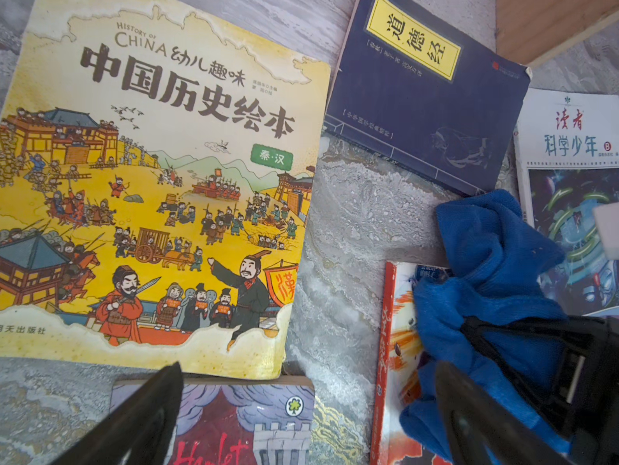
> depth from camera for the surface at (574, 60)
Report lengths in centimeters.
Close to 32.3cm.
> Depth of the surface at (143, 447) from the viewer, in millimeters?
It's 81mm away.
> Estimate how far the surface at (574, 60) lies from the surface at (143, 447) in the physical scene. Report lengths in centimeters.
I'd say 52.1cm.
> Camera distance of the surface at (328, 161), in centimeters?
Estimated at 21.7cm.
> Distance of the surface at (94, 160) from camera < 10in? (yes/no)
Yes.
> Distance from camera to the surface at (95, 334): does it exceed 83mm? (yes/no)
Yes.
